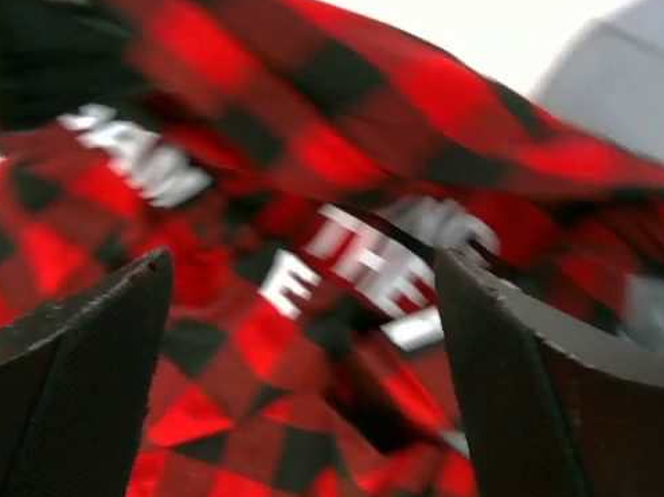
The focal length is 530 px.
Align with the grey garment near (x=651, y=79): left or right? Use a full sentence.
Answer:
To reach the grey garment near (x=651, y=79), the hand has to go right.
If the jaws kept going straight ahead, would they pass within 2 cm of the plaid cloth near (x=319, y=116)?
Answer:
No.
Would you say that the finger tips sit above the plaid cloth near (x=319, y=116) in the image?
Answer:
No.
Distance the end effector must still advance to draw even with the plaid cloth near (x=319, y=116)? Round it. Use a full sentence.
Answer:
Looking down the gripper's axis, the fingertips are behind the plaid cloth near (x=319, y=116) by 10 cm.
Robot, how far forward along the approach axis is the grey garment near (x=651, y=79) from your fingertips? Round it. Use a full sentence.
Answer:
Along where the gripper points, the separation between its tips and the grey garment near (x=651, y=79) is 20 cm.
